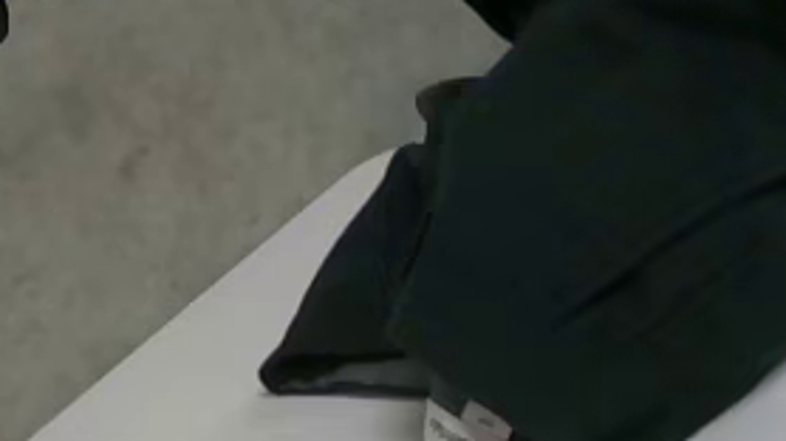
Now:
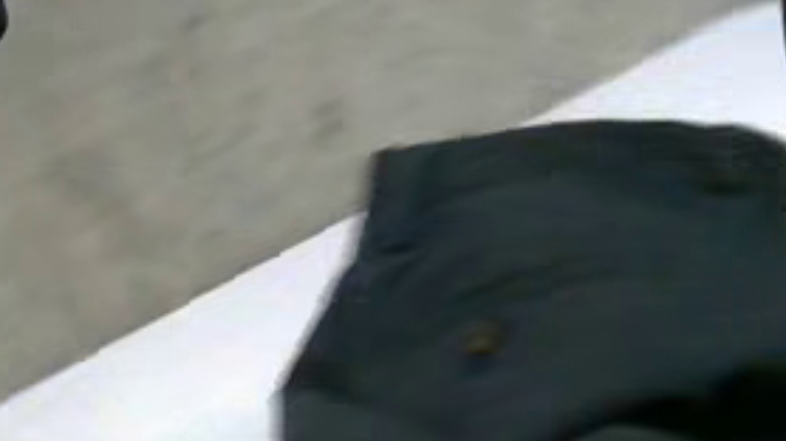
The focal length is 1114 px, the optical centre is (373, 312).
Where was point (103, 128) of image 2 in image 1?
out of view
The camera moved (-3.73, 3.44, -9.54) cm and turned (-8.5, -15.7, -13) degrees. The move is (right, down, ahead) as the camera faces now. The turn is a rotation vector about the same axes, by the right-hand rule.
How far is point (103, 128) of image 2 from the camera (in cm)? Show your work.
Same point in image 1: out of view, so can't triangulate
Depth by eye ≈ 70.1 cm
